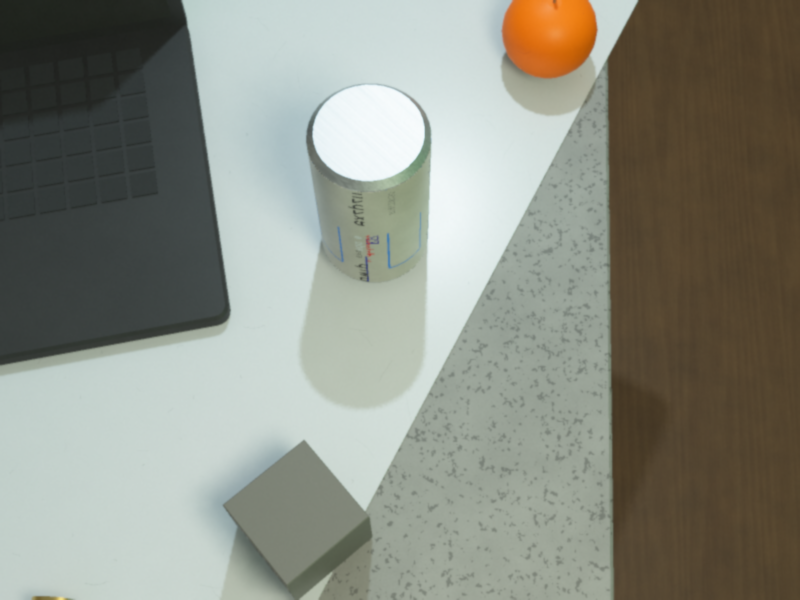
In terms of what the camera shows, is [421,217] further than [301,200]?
No

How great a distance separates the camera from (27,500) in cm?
61.9

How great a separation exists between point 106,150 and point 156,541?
0.820 ft

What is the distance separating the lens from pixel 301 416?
637mm

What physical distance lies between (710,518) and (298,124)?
76.5cm

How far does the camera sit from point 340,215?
1.952 feet

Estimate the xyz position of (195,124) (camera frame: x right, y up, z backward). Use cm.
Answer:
(-13.1, 11.2, -70.2)

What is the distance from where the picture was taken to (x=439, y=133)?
2.337 ft

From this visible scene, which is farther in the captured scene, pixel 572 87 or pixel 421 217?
pixel 572 87

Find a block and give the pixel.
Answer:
(300, 519)

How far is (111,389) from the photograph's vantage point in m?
0.645

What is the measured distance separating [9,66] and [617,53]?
97.0 centimetres

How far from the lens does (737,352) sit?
52.09 inches

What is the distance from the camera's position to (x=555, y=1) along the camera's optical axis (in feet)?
2.235

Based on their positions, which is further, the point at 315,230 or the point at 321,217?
the point at 315,230

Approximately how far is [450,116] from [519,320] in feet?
0.488

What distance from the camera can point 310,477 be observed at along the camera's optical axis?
0.568 metres

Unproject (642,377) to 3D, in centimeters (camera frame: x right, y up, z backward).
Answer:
(29.0, -9.3, -131.1)
